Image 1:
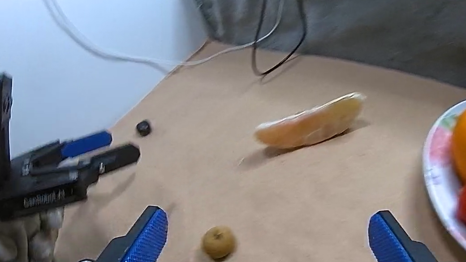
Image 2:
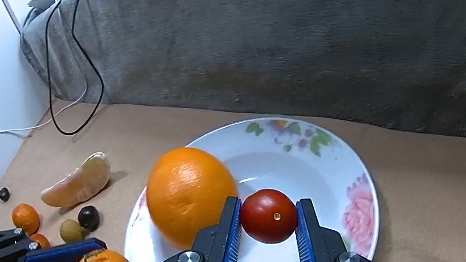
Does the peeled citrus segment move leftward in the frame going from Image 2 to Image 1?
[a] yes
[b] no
b
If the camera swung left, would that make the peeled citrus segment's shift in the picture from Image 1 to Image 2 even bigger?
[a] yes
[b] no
b
